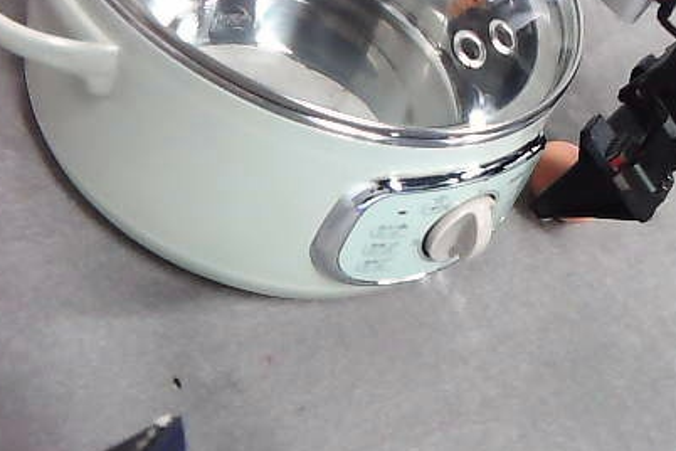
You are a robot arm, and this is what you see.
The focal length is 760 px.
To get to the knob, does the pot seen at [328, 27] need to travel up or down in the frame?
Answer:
down
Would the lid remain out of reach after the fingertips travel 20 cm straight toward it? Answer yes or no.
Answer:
Yes.
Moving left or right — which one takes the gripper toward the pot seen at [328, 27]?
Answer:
left
